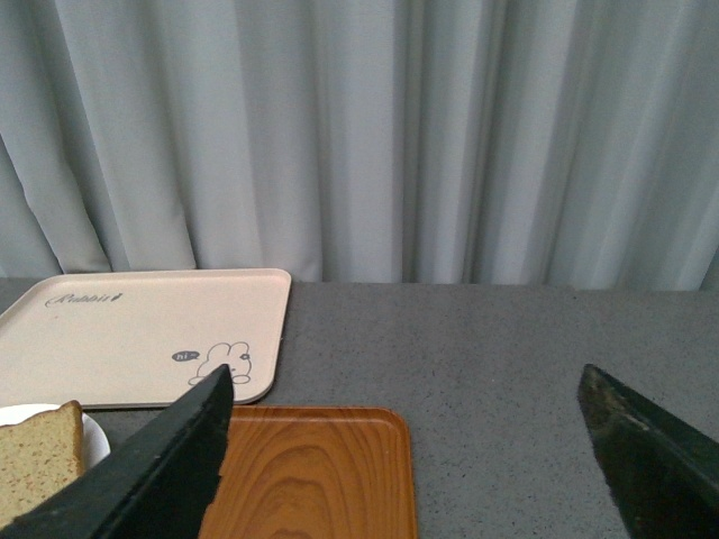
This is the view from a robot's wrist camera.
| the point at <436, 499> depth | 15 inches |
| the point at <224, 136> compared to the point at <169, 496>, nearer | the point at <169, 496> |
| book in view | NO |
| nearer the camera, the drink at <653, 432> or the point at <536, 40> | not in view |
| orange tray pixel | <316, 472> |
